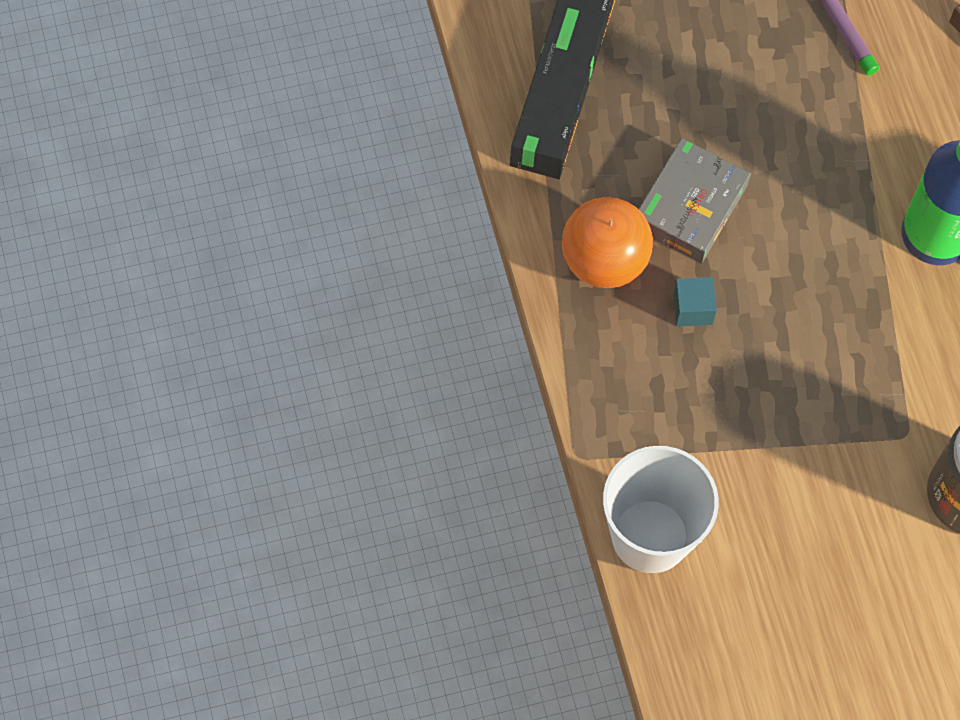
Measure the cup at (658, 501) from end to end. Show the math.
Real size ~ 9.5 cm
Opposite edges: (614, 546), (699, 462)
Size in pixels = sqrt((699 - 614)**2 + (546 - 462)**2) = 120 px
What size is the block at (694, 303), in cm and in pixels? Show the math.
Real size ~ 4.0 cm
Opposite edges: (692, 278), (696, 325)
Size in pixels = sqrt((696 - 692)**2 + (325 - 278)**2) = 47 px
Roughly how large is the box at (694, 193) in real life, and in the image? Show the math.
Real size ~ 9.1 cm
Opposite edges: (665, 244), (717, 156)
Size in pixels = sqrt((717 - 665)**2 + (244 - 156)**2) = 102 px
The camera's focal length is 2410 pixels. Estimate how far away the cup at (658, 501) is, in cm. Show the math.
Depth = focal length * real size / size in pixels = 2410 * 9.5 / 120 = 190.8 cm
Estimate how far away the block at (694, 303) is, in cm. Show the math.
Depth = focal length * real size / size in pixels = 2410 * 4.0 / 47 = 205.1 cm
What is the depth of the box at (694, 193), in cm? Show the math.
Depth = focal length * real size / size in pixels = 2410 * 9.1 / 102 = 215.0 cm
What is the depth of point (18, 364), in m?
2.716
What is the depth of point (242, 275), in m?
2.764
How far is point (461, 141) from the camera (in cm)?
283.4
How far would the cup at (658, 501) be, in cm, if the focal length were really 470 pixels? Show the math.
Depth = focal length * real size / size in pixels = 470 * 9.5 / 120 = 37.2 cm
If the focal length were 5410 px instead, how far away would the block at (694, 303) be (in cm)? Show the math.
Depth = focal length * real size / size in pixels = 5410 * 4.0 / 47 = 460.4 cm
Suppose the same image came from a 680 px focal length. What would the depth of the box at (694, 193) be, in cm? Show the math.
Depth = focal length * real size / size in pixels = 680 * 9.1 / 102 = 60.7 cm
